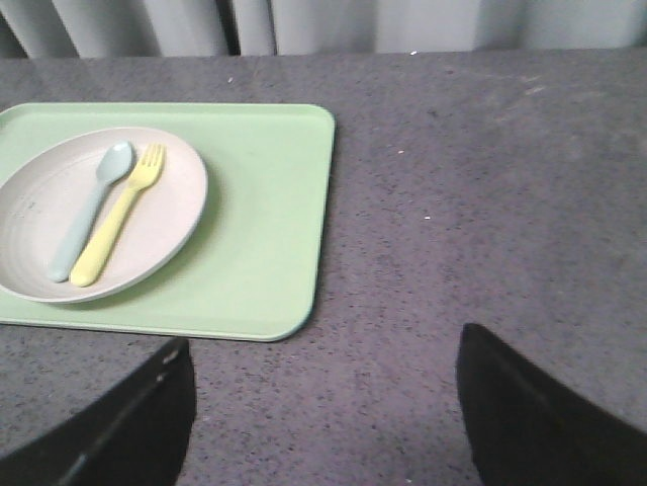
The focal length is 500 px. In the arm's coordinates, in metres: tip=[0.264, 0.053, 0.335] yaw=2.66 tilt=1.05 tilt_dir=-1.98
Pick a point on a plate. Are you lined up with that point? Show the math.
Plate: at (45, 192)
Going straight down, the gripper lands: below the picture
Offset right in the picture: about -0.292 m
Offset up in the picture: about 0.283 m
Picture right, in the arm's axes = (cos(yaw), sin(yaw)) = (cos(2.66), sin(2.66)) = (-0.886, 0.463)
Picture up, in the arm's axes = (-sin(yaw), cos(yaw)) = (-0.463, -0.886)
Move = offset right * picture right + offset up * picture up = -0.292 * (-0.886, 0.463) + 0.283 * (-0.463, -0.886) = (0.128, -0.386) m
Goal = tip + move = (0.264, 0.053) + (0.128, -0.386) = (0.392, -0.333) m
Distance to move = sqrt(0.128^2 + (-0.386)^2) = 0.407 m
Lined up (within 0.02 m)? 0.407 >= 0.02, so no
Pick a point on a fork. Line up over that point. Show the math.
Fork: at (88, 267)
Going straight down, the gripper lands: below the picture
Offset right in the picture: about -0.225 m
Offset up in the picture: about 0.193 m
Picture right, in the arm's axes = (cos(yaw), sin(yaw)) = (cos(2.66), sin(2.66)) = (-0.886, 0.463)
Picture up, in the arm's axes = (-sin(yaw), cos(yaw)) = (-0.463, -0.886)
Move = offset right * picture right + offset up * picture up = -0.225 * (-0.886, 0.463) + 0.193 * (-0.463, -0.886) = (0.110, -0.275) m
Goal = tip + move = (0.264, 0.053) + (0.110, -0.275) = (0.374, -0.222) m
Distance to move = sqrt(0.110^2 + (-0.275)^2) = 0.296 m
Already lined up (within 0.02 m)? 0.296 >= 0.02, so no
